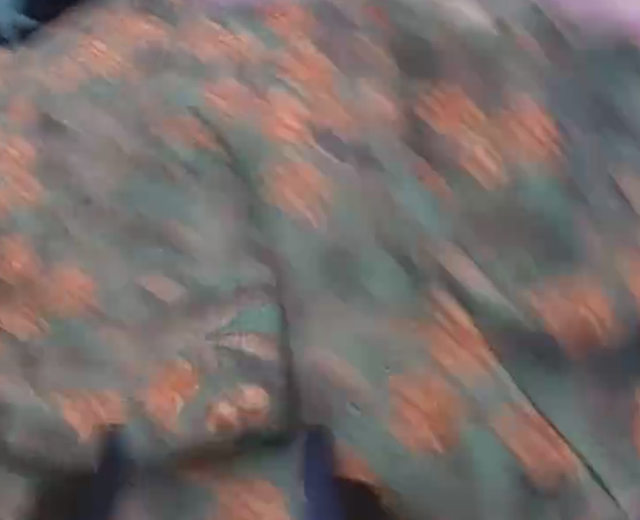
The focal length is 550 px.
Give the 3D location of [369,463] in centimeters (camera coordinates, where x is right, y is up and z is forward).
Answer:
(1.4, -5.0, 12.9)

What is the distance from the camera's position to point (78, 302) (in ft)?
0.587

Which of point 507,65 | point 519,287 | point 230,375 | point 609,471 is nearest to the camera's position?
point 609,471

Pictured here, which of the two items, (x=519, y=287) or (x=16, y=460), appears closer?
(x=519, y=287)

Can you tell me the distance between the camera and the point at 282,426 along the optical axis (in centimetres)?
14.1

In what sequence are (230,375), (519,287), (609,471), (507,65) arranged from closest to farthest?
(609,471) < (519,287) < (230,375) < (507,65)

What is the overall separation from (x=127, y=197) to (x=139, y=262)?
3.0 cm

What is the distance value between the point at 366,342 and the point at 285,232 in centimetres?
4.6

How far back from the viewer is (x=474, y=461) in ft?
0.385

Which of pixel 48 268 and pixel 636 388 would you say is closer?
pixel 636 388

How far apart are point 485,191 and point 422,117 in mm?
34

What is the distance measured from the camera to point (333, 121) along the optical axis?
0.179 m

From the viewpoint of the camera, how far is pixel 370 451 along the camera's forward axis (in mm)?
130

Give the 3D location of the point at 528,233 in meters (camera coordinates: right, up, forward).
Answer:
(0.056, 0.008, 0.137)

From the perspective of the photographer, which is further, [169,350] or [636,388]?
[169,350]

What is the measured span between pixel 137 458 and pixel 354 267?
0.278 ft

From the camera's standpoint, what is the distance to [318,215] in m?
0.168

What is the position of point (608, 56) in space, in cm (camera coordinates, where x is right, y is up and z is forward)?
(10.4, 7.0, 16.1)

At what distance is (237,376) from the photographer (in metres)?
0.153

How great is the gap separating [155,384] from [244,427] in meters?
0.034

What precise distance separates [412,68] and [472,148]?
4.0 centimetres

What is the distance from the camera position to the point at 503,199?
0.144 meters

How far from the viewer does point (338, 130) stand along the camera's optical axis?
6.96 inches
